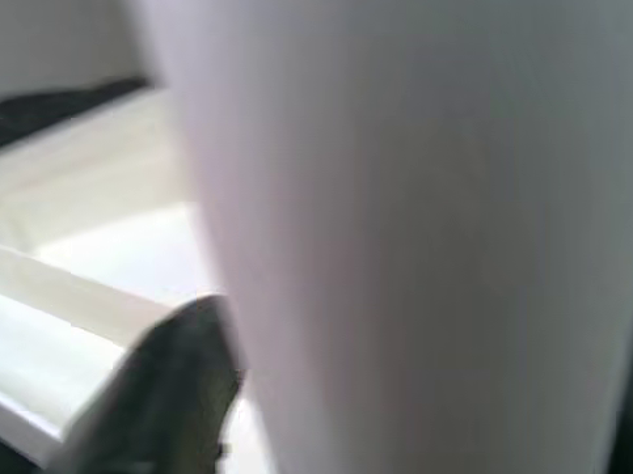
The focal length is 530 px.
point column 5, row 316 vs point column 482, row 9 farther - point column 5, row 316
depth at point column 351, row 144 - 50 mm
depth at point column 531, row 55 - 50 mm
